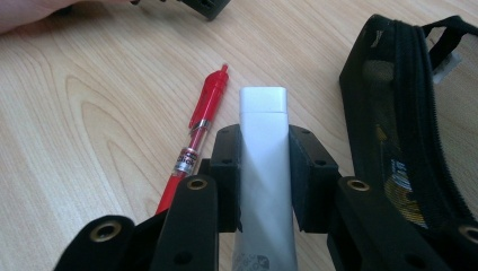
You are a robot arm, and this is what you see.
> If the photo is trimmed a little at a time from the top, which of the white tube or the white rectangular eraser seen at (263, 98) gets cut off first? Return JSON.
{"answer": "the white rectangular eraser"}
> To set a cup down right next to the black pouch, which side of the image should it go on, right or left? Return JSON.
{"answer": "right"}
> Suppose a coordinate system puts the white rectangular eraser at a lower x than the black pouch. Toward which image side, right or left, does x increase? Return JSON.
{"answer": "right"}
